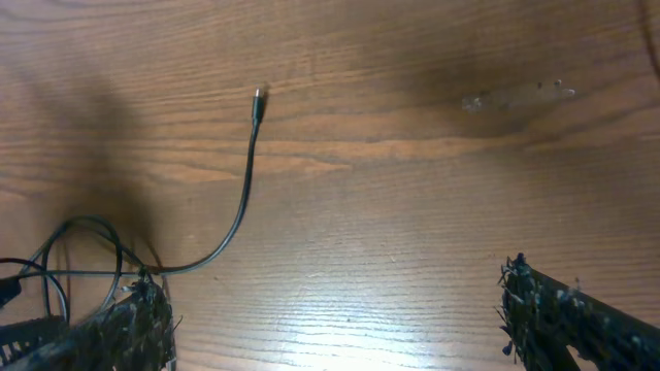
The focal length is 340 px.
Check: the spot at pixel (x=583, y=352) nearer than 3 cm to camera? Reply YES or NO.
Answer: NO
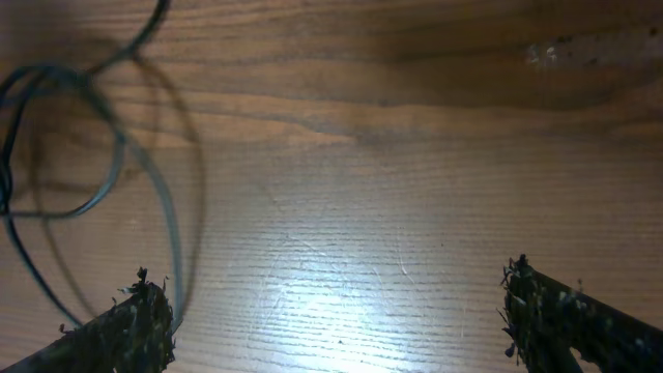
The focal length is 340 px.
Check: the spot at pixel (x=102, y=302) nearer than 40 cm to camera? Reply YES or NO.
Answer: YES
